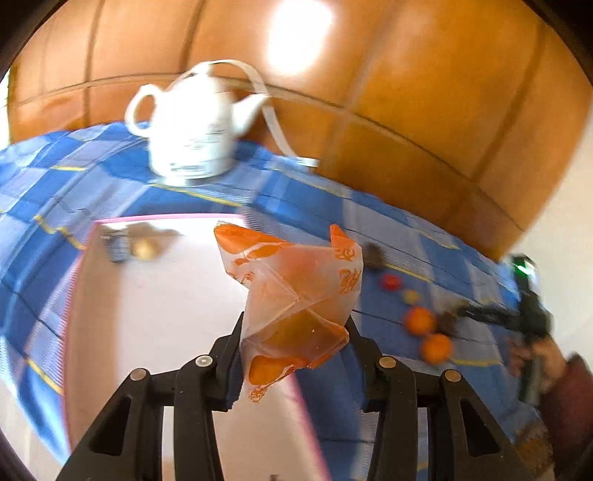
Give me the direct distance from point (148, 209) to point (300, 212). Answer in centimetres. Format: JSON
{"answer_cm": 23.1}
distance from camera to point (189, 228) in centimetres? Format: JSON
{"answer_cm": 24.9}
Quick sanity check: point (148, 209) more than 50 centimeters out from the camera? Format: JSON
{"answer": false}
